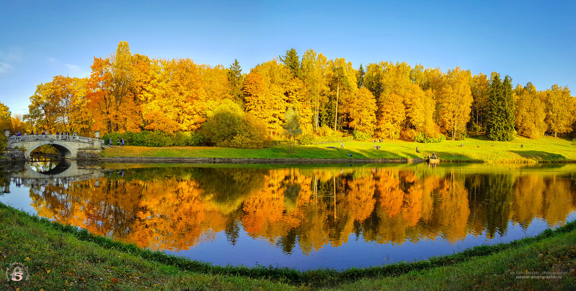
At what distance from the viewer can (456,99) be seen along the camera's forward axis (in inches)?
2852

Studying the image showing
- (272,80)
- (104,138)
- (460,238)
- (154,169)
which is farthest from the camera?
(272,80)

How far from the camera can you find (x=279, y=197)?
22453 mm

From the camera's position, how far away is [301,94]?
219ft

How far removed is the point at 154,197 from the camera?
855 inches

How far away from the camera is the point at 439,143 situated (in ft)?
225

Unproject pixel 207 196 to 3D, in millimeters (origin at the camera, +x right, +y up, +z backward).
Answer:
(-5446, -3414, -22359)

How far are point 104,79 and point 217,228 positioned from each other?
4822 cm

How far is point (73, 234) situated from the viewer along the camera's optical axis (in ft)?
36.0

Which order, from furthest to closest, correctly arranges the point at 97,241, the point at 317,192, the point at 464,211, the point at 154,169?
the point at 154,169 → the point at 317,192 → the point at 464,211 → the point at 97,241

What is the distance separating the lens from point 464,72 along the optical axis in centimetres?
7419

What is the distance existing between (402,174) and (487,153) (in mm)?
34079

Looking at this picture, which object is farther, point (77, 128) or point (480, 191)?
point (77, 128)

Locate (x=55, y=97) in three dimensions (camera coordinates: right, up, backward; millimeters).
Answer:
(-38355, 7837, -54438)

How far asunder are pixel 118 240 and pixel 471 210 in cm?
1881

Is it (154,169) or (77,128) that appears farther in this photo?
(77,128)

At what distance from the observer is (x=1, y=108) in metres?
69.5

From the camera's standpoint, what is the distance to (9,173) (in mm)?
32625

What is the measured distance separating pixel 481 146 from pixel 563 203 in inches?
1942

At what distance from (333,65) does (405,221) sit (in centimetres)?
6293

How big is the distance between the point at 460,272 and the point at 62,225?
13.5 metres

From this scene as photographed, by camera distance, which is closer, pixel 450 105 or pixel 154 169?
pixel 154 169

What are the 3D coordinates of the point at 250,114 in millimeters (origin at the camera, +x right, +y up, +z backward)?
(-6628, 5404, -58062)
